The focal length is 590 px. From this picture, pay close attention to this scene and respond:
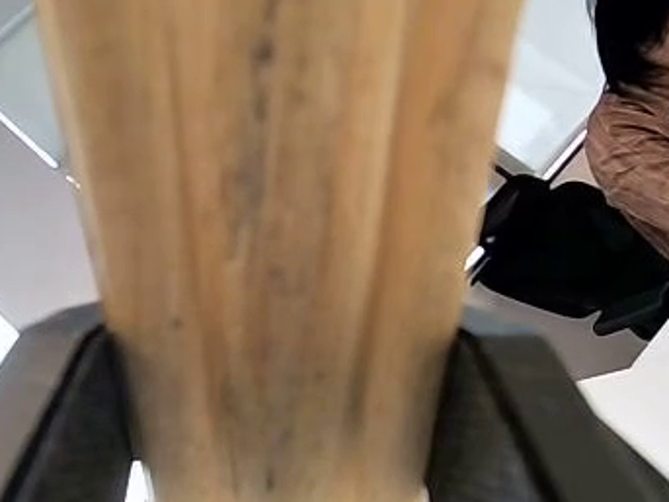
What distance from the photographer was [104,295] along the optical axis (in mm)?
71

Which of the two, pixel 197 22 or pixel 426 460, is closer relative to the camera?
pixel 197 22

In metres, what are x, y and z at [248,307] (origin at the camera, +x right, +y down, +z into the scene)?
(-0.010, 0.007, 0.071)

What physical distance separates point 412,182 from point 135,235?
3.2 centimetres

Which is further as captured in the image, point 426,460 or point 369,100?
point 426,460

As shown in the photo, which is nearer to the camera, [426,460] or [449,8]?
[449,8]

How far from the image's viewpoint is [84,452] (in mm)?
66

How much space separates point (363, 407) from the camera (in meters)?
0.079

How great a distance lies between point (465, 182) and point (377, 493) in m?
0.047

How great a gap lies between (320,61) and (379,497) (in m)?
0.062

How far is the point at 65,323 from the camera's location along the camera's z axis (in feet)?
0.244

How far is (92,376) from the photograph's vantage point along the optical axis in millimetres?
69

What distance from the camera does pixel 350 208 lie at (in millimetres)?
69

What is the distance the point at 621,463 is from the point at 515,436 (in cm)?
1.0

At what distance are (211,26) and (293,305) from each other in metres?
0.032

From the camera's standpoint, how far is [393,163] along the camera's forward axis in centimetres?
6.8

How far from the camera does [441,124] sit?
0.068 m

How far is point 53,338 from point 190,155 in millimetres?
30

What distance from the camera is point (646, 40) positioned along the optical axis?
3.802 ft

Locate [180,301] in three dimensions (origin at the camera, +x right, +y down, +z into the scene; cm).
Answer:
(-1.9, 0.6, 7.1)

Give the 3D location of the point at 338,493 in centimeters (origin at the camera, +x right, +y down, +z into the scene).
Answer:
(0.1, 3.5, 8.5)
